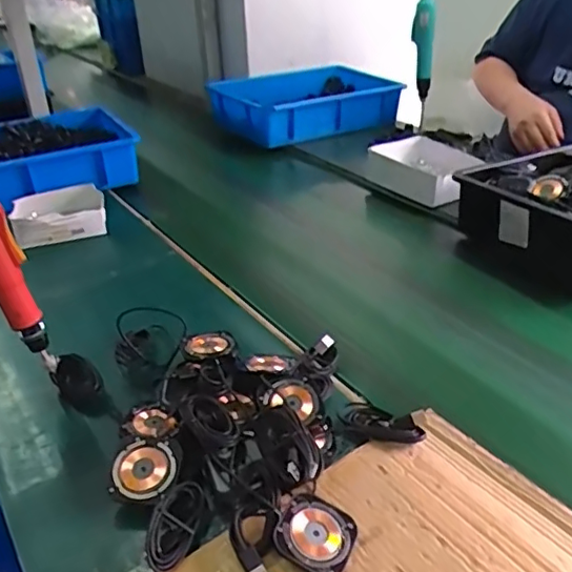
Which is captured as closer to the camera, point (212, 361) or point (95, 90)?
point (212, 361)

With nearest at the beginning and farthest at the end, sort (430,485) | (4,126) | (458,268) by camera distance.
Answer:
(430,485)
(458,268)
(4,126)

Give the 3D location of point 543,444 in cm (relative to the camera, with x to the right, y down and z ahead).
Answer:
(26.1, 16.1, 61.6)

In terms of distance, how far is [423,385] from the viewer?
0.668 m

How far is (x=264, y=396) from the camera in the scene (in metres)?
0.594

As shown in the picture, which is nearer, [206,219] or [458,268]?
[458,268]

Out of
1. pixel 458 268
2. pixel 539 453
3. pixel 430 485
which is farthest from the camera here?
pixel 458 268

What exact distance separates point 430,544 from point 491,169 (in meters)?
0.622

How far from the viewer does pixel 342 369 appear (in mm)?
683

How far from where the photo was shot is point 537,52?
1.342m

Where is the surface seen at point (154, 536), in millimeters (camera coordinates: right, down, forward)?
(-104, 198, 479)

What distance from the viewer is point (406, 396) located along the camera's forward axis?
2.174ft

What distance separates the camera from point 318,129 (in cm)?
135.4

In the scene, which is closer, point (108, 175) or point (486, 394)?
point (486, 394)

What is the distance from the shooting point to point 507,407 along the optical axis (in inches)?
25.30

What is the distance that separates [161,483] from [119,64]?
1.982 meters

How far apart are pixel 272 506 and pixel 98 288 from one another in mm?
504

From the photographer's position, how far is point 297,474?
19.51 inches

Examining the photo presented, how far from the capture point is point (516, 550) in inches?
18.59

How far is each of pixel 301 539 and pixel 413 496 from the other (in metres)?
0.111

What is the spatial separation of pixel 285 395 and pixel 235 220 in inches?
33.45

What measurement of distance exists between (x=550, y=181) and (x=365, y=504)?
1.945 ft

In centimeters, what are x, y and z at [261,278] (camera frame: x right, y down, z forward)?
(-5.5, -1.8, 135.3)
